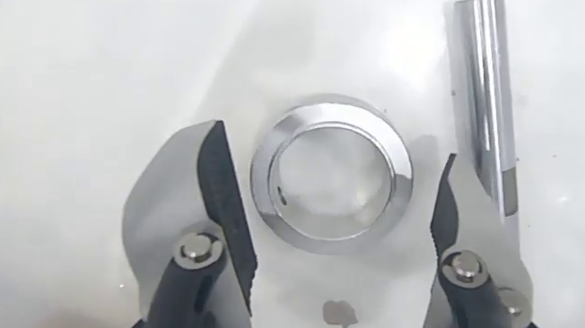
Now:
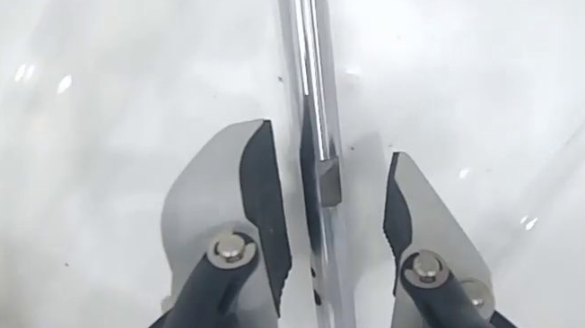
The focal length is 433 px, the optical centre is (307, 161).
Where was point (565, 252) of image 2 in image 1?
out of view
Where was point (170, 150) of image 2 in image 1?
[345, 165]
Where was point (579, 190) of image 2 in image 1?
out of view
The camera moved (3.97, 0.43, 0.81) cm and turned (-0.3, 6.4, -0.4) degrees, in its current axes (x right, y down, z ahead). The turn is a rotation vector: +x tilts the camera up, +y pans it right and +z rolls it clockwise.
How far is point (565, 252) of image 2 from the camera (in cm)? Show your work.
Match in image 1: out of view, so can't triangulate
Depth ~ 16.9 cm
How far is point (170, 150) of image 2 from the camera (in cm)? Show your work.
Match in image 1: (345, 165)
Lens distortion: small
Corrected for the turn = (345, 165) rotated by (0.3, -6.4, 0.4) degrees = (297, 163)
Shift in x = 297 - 170 = 127 px
Pixels from centre = 297 - 307 = -10 px
Depth = (focal length * move right - pixels from centre * move ahead) / shift = (433 * 3.97 - (-10) * 0.81) / 127 = (1719.01 - (-8.1)) / 127 = 1727.11 / 127 = 13.6 cm
